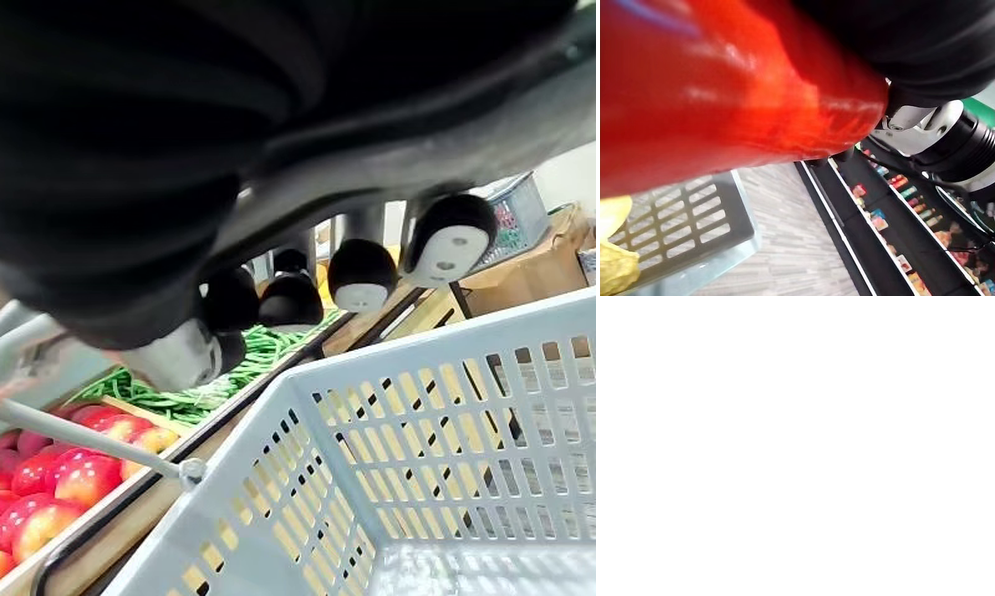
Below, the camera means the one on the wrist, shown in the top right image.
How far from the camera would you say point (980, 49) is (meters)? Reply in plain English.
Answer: Point (980, 49) is at a depth of 0.069 meters.
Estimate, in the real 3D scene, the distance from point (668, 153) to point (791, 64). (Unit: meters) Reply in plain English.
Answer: Between point (668, 153) and point (791, 64), the distance is 0.048 meters.
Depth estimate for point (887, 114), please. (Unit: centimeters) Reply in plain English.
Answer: Point (887, 114) has a depth from the camera of 15.9 centimeters.
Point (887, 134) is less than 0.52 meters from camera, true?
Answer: Yes.
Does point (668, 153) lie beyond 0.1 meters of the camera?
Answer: No.
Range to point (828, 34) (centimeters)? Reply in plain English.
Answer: The estimated depth of point (828, 34) from the camera is 8.0 centimeters.
